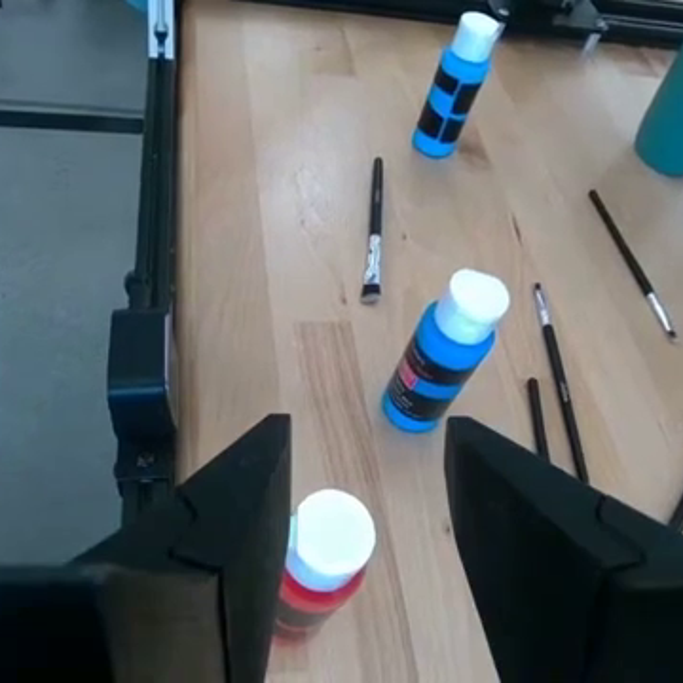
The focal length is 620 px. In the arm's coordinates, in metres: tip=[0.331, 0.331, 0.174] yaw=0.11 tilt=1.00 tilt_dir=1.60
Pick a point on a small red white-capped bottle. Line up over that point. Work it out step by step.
Small red white-capped bottle: at (319, 556)
Where the gripper would land: (310, 589)
Offset right in the picture ≈ 0.002 m
Offset up in the picture ≈ 0.007 m
Picture right, in the arm's axes = (cos(yaw), sin(yaw)) = (cos(0.11), sin(0.11)) = (0.994, 0.110)
Picture up, in the arm's axes = (-sin(yaw), cos(yaw)) = (-0.110, 0.994)
Move = offset right × picture right + offset up × picture up = 0.002 × (0.994, 0.110) + 0.007 × (-0.110, 0.994) = (0.001, 0.007) m
Target = tip + move = (0.331, 0.331) + (0.001, 0.007) = (0.332, 0.338) m
Length of the move = √(0.001² + 0.007²) = 0.007 m
Already lined up (within 0.02 m)? 0.007 < 0.02, so yes
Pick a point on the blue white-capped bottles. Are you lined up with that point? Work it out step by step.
Blue white-capped bottles: at (437, 355)
Where the gripper would land: (310, 589)
Offset right in the picture ≈ 0.059 m
Offset up in the picture ≈ 0.108 m
Picture right, in the arm's axes = (cos(yaw), sin(yaw)) = (cos(0.11), sin(0.11)) = (0.994, 0.110)
Picture up, in the arm's axes = (-sin(yaw), cos(yaw)) = (-0.110, 0.994)
Move = offset right × picture right + offset up × picture up = 0.059 × (0.994, 0.110) + 0.108 × (-0.110, 0.994) = (0.047, 0.114) m
Target = tip + move = (0.331, 0.331) + (0.047, 0.114) = (0.378, 0.445) m
Length of the move = √(0.047² + 0.114²) = 0.123 m
Lined up (within 0.02 m)? 0.123 ≥ 0.02, so no
